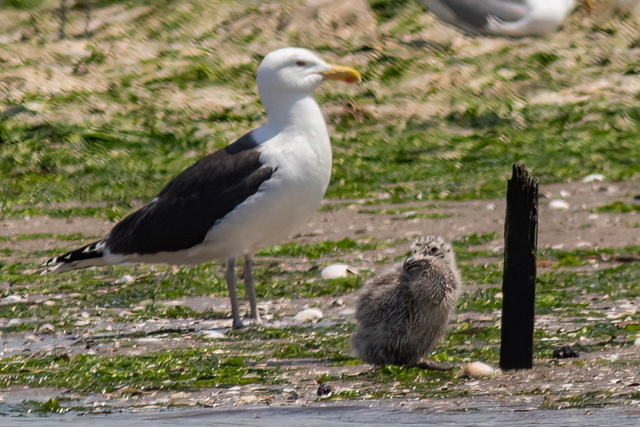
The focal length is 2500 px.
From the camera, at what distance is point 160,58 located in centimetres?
2923

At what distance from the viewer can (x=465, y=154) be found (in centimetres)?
2378

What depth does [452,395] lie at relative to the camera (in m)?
10.2

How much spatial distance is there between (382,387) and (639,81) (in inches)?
650

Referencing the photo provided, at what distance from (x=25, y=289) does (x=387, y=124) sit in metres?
9.99

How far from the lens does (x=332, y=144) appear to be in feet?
80.8

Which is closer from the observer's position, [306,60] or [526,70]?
[306,60]

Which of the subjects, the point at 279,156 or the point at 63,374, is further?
the point at 279,156

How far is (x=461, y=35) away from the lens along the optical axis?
29672 mm

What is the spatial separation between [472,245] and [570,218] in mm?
1352

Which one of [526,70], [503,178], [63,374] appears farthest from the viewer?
[526,70]

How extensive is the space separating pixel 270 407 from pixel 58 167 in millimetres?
14456

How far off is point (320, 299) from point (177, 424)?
5.81 m

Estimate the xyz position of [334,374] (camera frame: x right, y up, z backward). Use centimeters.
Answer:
(6, -72, -1117)

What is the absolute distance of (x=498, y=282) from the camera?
1556 centimetres

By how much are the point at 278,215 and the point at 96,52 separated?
51.4 ft

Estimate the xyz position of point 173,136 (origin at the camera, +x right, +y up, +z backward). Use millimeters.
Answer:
(-1493, 782, -25453)

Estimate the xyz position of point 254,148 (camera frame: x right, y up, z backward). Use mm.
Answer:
(-375, 375, -14312)

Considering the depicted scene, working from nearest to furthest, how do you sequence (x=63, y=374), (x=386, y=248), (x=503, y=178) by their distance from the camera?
(x=63, y=374)
(x=386, y=248)
(x=503, y=178)

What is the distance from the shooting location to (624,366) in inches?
430

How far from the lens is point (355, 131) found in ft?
84.9

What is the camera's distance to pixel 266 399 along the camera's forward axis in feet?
34.1

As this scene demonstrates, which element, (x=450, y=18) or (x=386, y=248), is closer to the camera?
(x=386, y=248)
